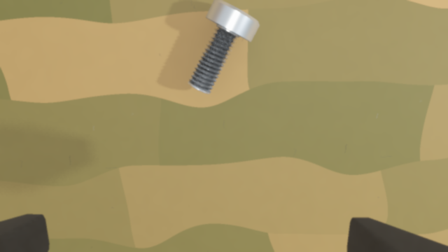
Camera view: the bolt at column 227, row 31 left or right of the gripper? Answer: Right, I think.
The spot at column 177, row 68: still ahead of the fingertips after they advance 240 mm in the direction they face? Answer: No.
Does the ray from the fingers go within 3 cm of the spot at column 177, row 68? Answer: No.
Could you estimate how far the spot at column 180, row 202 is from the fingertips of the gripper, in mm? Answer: Distance is 126 mm.
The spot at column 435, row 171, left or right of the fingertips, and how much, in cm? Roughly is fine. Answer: I'd say 16 cm to the right.
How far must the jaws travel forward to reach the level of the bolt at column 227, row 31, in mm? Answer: Around 95 mm to go.
